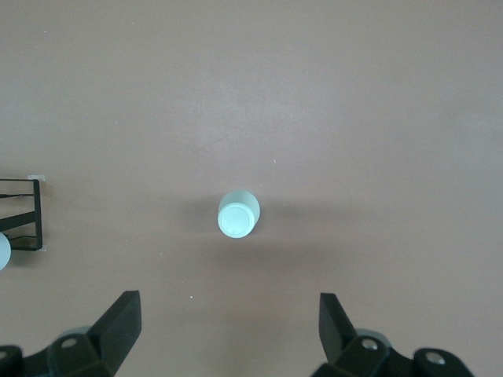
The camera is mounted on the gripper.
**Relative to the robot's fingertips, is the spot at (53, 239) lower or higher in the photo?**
higher

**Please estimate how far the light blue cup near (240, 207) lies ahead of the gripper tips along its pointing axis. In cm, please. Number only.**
30.0

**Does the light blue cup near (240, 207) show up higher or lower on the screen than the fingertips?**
higher

